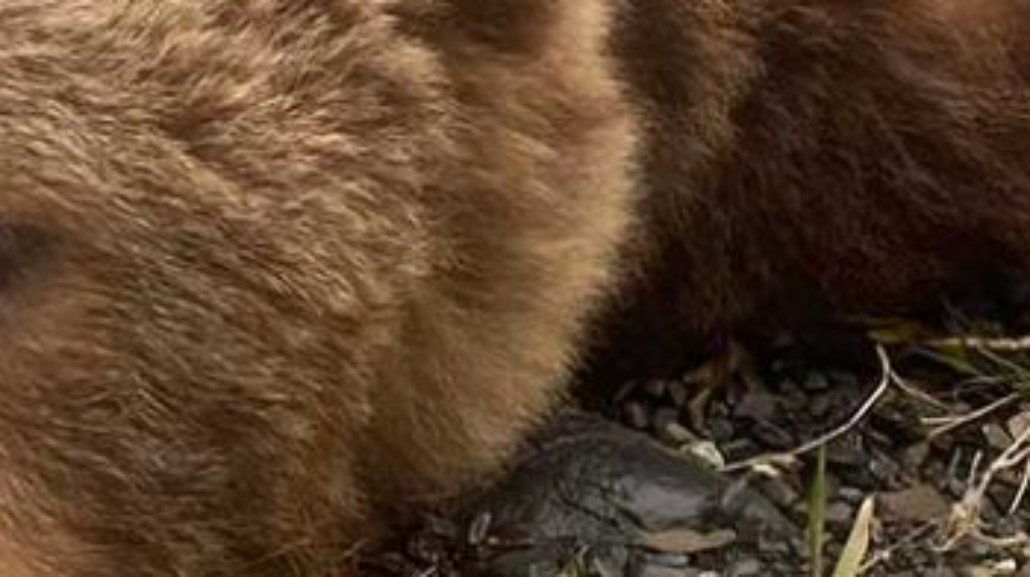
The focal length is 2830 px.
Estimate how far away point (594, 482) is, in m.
2.559
